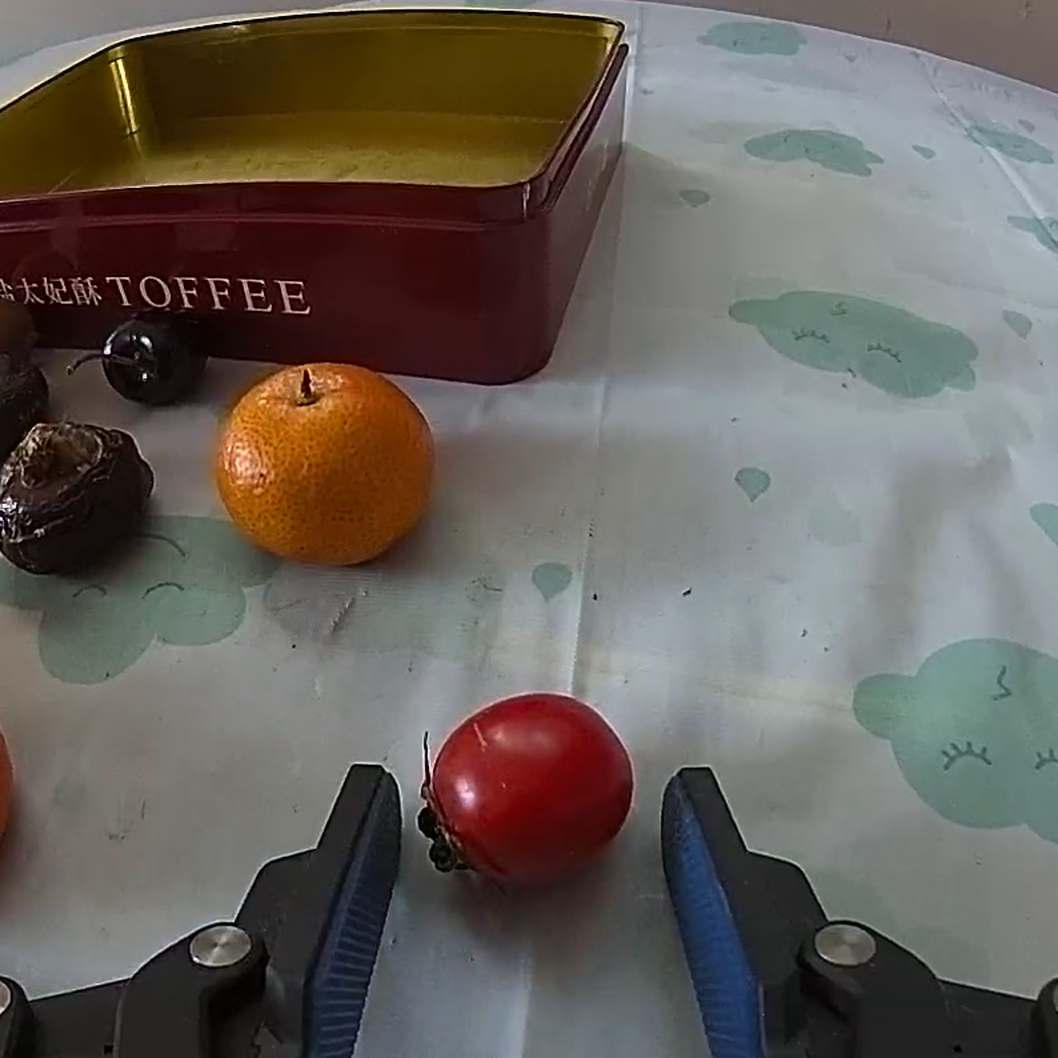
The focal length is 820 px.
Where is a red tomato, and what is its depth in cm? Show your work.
Pixel: (529, 785)
Endpoints: (430, 769), (629, 806)
Apparent span = sqrt((629 - 430)**2 + (806 - 769)**2) = 202 px
Actual span ~ 2.8 cm
Depth = focal length * actual span / apparent span = 820 * 2.8 / 202 = 11.4 cm
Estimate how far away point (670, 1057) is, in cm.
10.4
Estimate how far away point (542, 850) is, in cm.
10.6
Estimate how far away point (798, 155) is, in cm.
29.2
